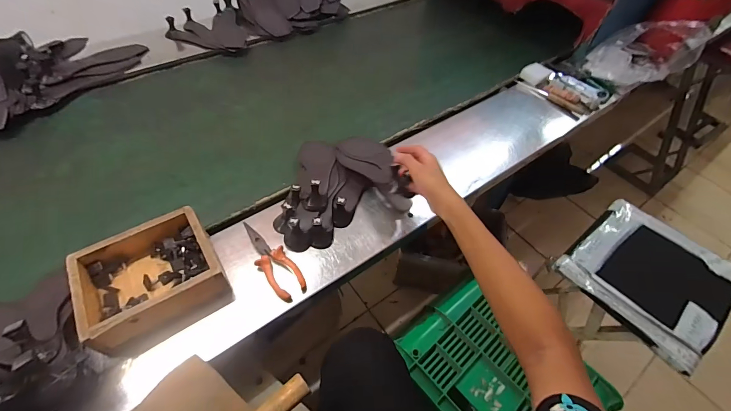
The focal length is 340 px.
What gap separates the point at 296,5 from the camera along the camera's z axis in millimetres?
1050

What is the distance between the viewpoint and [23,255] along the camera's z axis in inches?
23.11

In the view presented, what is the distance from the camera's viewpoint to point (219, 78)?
863 mm

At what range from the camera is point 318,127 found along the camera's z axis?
832 mm

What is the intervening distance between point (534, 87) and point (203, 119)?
85.4 centimetres

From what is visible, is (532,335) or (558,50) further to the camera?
(558,50)

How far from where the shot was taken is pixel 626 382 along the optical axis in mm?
1298

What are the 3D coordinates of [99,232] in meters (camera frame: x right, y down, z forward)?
(-0.484, 0.048, 0.620)

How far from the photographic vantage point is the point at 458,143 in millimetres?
784

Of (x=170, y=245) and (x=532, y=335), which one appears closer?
(x=532, y=335)

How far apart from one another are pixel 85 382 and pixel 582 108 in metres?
1.14

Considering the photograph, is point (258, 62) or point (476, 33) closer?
point (258, 62)

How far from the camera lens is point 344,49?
3.252 feet

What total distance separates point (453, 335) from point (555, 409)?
1.406 feet

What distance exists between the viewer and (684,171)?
1.92 metres

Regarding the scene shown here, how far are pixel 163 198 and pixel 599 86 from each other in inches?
44.00

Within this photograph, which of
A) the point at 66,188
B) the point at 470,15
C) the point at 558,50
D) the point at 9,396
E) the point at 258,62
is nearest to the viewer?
the point at 9,396

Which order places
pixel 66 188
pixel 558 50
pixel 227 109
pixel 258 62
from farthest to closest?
pixel 558 50
pixel 258 62
pixel 227 109
pixel 66 188

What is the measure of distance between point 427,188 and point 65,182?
0.68 m

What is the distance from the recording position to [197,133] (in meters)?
0.73

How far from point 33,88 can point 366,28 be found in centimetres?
86.0

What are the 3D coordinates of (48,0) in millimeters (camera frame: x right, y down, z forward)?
(-1294, -837, 1388)

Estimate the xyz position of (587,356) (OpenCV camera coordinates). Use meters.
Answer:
(0.828, 0.561, 1.266)
